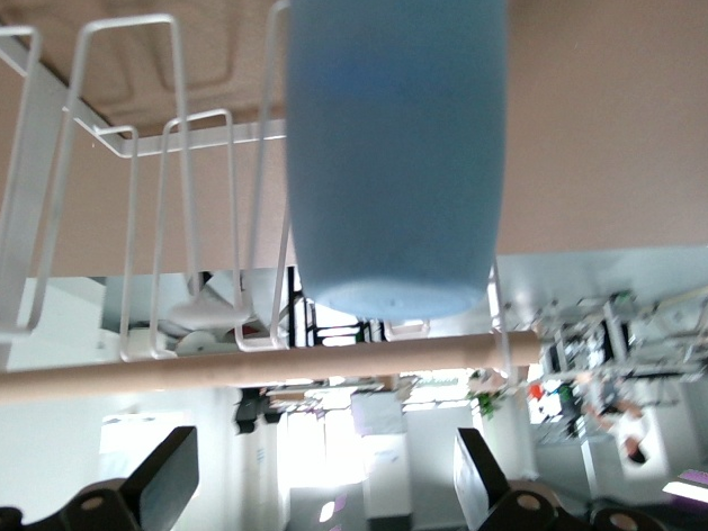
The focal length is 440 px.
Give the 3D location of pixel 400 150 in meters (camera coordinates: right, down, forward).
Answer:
(0.014, -0.034, 0.130)

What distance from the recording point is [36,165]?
247mm

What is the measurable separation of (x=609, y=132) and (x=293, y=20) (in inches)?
10.80

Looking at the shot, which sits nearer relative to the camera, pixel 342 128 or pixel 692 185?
pixel 342 128

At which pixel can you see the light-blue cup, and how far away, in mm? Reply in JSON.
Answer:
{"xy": [393, 153], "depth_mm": 130}

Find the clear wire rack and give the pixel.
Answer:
[141,221]

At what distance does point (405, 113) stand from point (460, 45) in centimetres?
3.0

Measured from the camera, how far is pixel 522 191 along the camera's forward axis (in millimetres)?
414

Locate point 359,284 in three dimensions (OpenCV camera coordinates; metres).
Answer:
(0.002, 0.006, 0.132)

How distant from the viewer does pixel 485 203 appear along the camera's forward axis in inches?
5.45

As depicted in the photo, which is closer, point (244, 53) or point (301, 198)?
point (301, 198)

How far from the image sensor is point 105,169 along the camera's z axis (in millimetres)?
330

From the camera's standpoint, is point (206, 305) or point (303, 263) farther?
point (206, 305)

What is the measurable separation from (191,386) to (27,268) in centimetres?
13.1

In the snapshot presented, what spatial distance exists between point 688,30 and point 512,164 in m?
0.143

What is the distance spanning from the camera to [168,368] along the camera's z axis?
7.12 inches

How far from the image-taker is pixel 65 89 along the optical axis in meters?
0.251

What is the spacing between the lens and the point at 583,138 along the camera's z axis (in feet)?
1.093

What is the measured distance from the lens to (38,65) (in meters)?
0.230
